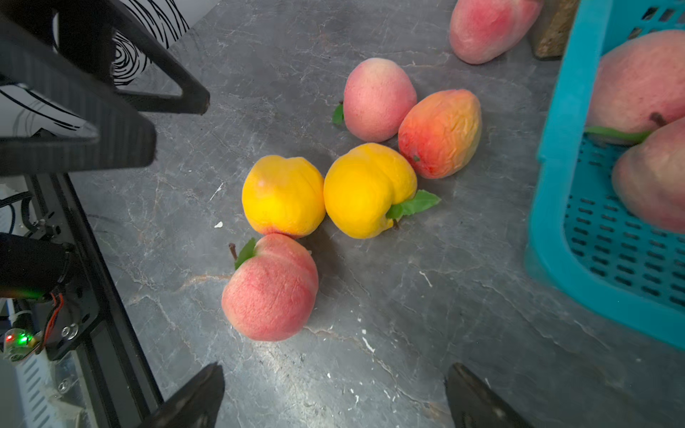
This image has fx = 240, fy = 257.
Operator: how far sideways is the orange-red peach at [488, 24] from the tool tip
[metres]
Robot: Right by 0.144 metres
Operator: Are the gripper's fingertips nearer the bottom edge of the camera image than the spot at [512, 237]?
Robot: Yes
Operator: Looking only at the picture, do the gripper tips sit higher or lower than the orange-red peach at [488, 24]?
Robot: Lower
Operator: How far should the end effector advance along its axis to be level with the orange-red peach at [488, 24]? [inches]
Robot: Approximately 8.5 inches
